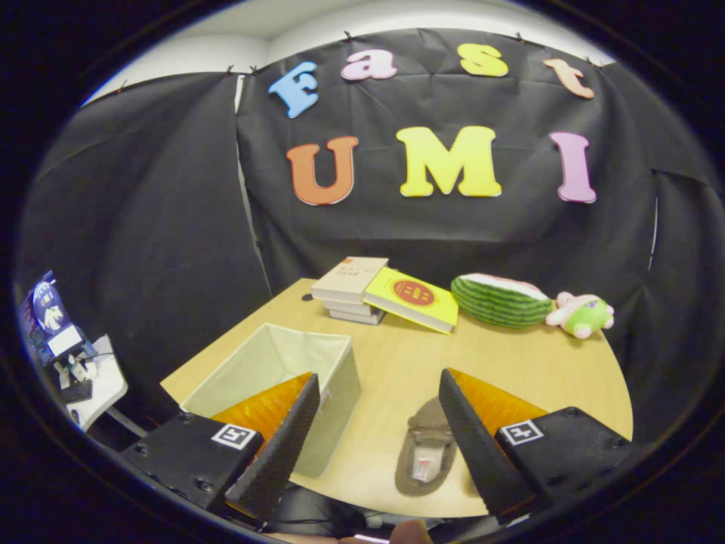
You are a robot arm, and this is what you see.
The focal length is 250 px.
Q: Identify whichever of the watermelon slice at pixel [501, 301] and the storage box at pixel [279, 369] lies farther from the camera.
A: The watermelon slice
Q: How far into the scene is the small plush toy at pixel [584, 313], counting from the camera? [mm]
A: Roughly 436 mm
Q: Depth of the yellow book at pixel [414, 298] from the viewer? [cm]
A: Roughly 68.7 cm
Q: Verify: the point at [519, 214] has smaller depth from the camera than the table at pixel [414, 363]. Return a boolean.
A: False
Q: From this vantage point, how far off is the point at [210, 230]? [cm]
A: Roughly 99.9 cm
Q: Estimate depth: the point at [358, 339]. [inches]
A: Roughly 25.5 in
